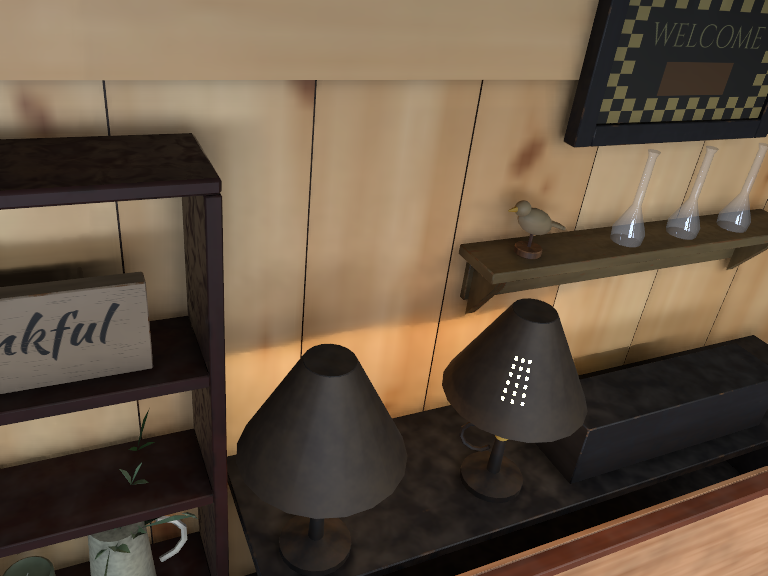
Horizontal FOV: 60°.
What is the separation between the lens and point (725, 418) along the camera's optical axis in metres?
1.307

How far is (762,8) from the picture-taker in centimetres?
109.0

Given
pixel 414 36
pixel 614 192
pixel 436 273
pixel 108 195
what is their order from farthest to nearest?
1. pixel 614 192
2. pixel 436 273
3. pixel 414 36
4. pixel 108 195

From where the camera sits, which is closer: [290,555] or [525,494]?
[290,555]

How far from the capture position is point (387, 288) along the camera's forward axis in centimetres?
111.8

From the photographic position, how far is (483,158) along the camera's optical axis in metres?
1.062

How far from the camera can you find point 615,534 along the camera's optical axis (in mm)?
1025

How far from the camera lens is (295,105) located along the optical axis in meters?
0.888

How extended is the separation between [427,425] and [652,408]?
1.344 ft

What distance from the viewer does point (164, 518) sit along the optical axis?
1.046 meters

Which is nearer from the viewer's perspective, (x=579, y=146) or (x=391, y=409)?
(x=579, y=146)

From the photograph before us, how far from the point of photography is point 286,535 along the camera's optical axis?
1.011 m

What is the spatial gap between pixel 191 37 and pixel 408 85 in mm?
309

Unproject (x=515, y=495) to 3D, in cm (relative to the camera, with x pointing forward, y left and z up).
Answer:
(114.2, -22.6, -35.7)

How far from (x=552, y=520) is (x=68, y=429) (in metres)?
1.077

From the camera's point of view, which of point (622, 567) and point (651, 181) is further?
point (651, 181)

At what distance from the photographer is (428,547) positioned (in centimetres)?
103.8

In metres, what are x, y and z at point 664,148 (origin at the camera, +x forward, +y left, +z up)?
(1.224, -0.517, 0.257)

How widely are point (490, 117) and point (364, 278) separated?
32.2cm

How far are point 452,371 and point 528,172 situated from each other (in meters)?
0.358

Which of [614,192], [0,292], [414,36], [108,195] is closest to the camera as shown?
[108,195]

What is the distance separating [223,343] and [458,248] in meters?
0.466

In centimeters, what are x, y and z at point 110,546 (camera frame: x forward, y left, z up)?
(97.9, 40.3, -38.1)
